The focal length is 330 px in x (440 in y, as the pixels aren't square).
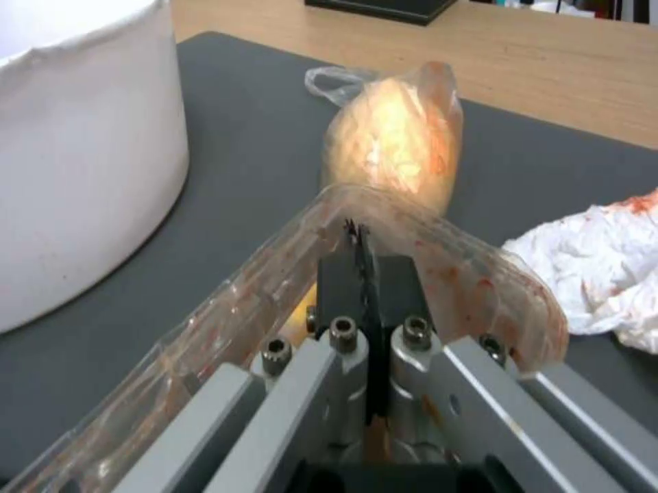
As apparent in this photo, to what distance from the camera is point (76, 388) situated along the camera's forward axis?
0.493 ft

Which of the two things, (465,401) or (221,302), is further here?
(221,302)

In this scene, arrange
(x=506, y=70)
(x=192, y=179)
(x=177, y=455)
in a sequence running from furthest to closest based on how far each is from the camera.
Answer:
(x=506, y=70)
(x=192, y=179)
(x=177, y=455)

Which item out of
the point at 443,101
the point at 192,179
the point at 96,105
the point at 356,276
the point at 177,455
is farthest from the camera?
the point at 192,179

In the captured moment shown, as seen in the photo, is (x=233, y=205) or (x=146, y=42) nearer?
(x=146, y=42)

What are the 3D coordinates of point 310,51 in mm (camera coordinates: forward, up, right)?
(390, 171, -22)

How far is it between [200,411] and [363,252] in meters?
0.073

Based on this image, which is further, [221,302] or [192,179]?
[192,179]

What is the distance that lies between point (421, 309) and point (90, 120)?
0.151 metres

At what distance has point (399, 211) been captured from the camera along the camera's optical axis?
170 mm

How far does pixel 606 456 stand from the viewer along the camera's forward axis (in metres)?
0.063

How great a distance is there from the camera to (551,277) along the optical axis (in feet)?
0.484

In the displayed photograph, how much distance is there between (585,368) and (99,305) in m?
0.235

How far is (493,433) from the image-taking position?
0.066 meters

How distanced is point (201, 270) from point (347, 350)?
123mm

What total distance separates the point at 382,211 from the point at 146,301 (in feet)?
0.425

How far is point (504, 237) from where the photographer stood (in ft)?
0.613

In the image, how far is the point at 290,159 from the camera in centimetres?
24.6

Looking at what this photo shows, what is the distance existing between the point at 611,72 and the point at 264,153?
330 millimetres

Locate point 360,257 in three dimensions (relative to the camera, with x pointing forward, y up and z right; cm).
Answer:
(12.4, -0.4, 1.1)

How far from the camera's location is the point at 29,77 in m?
0.121

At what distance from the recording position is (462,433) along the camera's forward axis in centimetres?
7.5

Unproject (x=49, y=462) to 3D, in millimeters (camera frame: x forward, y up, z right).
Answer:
(130, -65, -111)
